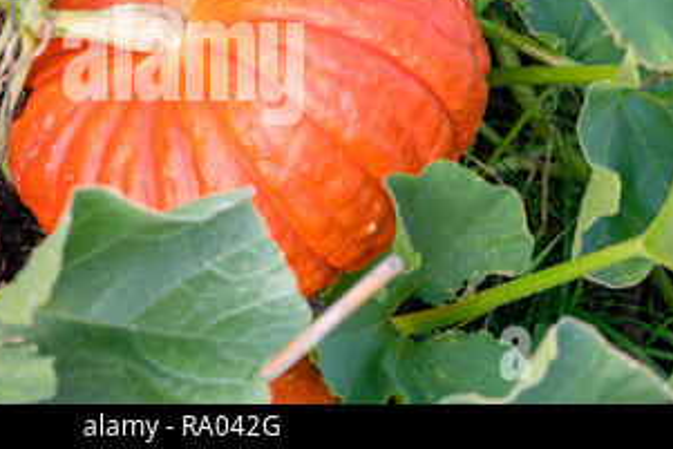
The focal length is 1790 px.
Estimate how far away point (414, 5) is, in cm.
103.6
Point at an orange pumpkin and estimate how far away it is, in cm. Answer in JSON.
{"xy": [343, 48], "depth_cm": 101.6}
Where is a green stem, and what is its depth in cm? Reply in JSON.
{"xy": [515, 289], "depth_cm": 103.1}
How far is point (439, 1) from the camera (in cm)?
104.7
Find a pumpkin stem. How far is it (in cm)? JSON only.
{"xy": [124, 25], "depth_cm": 102.7}
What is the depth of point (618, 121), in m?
1.07
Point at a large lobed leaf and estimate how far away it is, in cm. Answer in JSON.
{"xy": [137, 307], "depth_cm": 90.2}
